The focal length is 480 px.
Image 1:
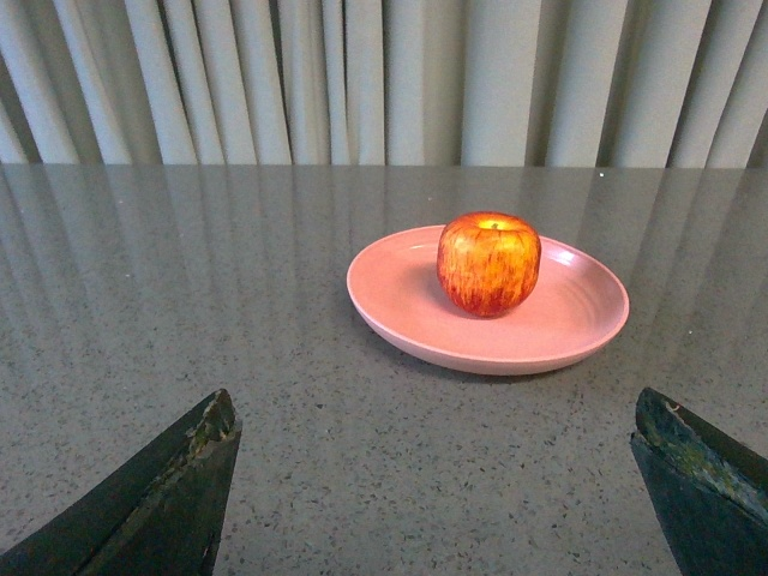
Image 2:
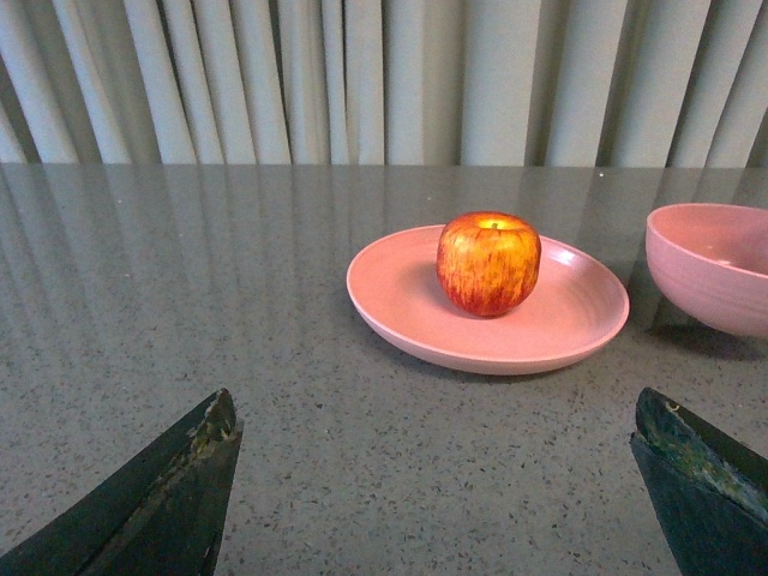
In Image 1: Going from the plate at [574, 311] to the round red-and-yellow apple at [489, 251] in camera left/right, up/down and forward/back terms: 68 millimetres to the left, 38 millimetres up and 40 millimetres back.
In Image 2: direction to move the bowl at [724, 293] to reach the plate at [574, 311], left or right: left
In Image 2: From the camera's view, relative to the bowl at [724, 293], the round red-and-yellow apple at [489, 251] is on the left.
